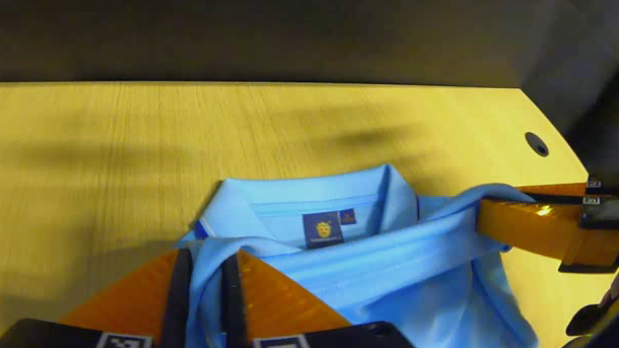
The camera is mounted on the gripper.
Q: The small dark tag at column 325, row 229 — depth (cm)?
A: 23.7 cm
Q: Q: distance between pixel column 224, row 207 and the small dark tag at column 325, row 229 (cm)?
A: 7.5 cm
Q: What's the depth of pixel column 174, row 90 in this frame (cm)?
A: 25.5 cm
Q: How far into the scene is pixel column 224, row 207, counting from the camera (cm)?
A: 21.2 cm
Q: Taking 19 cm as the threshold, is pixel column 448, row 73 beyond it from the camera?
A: Yes
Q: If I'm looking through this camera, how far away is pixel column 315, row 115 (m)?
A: 0.295 m
